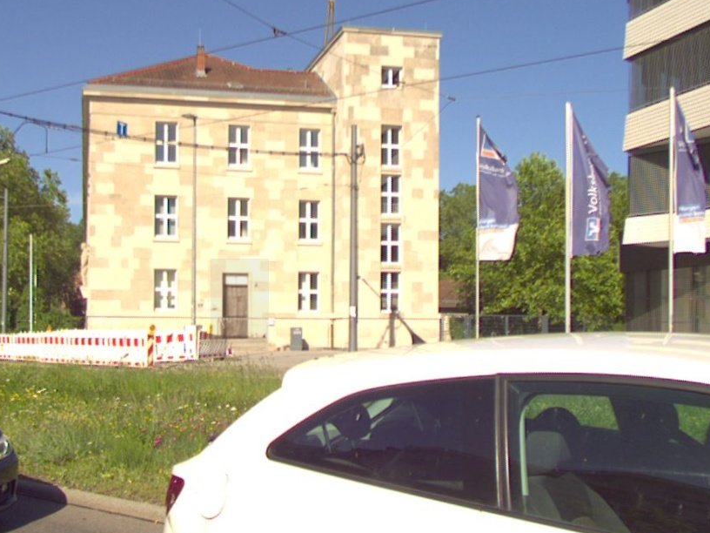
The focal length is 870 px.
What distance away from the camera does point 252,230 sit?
140 feet

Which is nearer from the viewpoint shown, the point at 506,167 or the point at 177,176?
the point at 506,167

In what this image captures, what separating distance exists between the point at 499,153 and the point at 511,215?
70.7 inches

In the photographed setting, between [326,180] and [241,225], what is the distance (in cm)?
482

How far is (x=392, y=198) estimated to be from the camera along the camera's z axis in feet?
144

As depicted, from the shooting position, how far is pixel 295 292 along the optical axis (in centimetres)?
4317

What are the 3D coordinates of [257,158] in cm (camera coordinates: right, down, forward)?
(-490, -522, 4304)

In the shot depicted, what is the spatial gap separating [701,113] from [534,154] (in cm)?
3965

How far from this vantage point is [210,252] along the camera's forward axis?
138 feet

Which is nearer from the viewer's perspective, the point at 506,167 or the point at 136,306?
the point at 506,167

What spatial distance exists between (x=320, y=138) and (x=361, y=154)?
978 cm

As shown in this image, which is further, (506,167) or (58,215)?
(58,215)

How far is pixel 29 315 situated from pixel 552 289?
3761cm

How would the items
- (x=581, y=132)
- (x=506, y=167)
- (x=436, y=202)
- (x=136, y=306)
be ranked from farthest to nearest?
(x=436, y=202), (x=136, y=306), (x=506, y=167), (x=581, y=132)

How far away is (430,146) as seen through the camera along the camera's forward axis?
145ft

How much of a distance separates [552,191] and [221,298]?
35183 millimetres

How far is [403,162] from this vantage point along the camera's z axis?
4384cm

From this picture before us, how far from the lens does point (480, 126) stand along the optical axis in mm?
25599

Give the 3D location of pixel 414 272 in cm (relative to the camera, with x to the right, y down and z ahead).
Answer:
(278, 31, 4358)

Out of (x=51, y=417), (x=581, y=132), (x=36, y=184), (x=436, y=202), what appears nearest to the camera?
(x=51, y=417)

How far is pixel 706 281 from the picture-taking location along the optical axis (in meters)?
37.2

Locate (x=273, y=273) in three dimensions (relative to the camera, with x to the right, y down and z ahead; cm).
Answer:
(-409, 35, 4294)

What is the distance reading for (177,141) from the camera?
137ft
